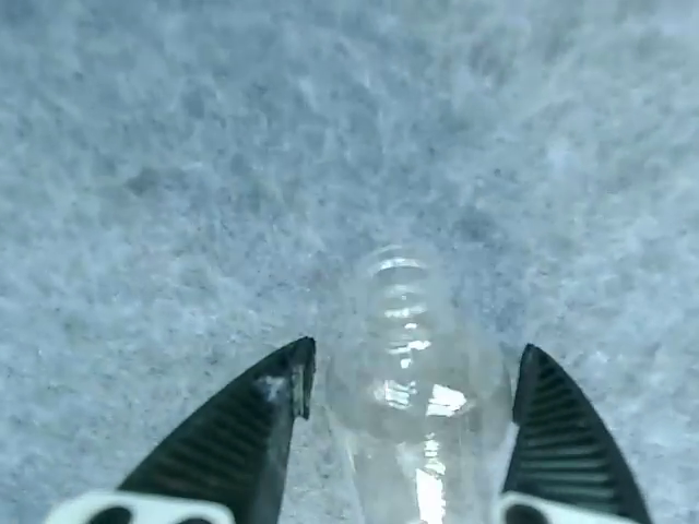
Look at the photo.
> depth from camera for point (153, 157)
Give it in cm.
11.3
> Point (558, 452) — depth in cm?
8.4
> distance camera point (522, 277)
Give it in cm.
11.6
> Tell me how far into the scene point (612, 313) sits, measured from the camera. Give it in cm.
11.8
> How much distance separates the camera from point (284, 92) in cm?
10.2
> Compute the norm of the vector from point (523, 249) to point (522, 277). Give it in cm.
0.8
> Can you tell how far point (305, 235) is from the camera in cm?
11.8
